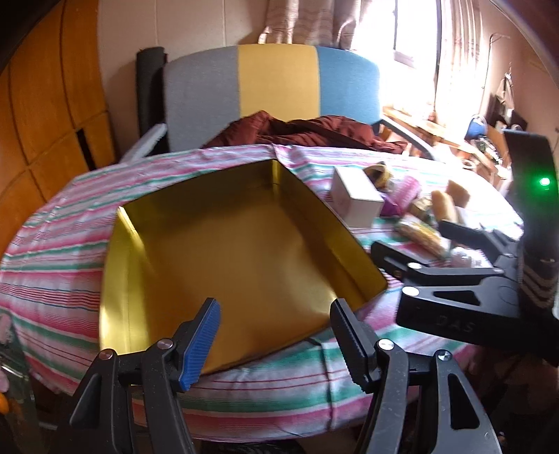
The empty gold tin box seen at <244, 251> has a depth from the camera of 27.7cm.
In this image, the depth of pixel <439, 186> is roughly 43.4cm.
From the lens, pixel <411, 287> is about 9.3cm away.
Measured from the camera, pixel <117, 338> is 16.3cm away.
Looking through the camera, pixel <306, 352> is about 18.7cm away.
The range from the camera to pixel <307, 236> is 29.3cm.
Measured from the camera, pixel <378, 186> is 36.7cm away.
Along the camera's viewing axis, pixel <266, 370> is 17.6cm out.
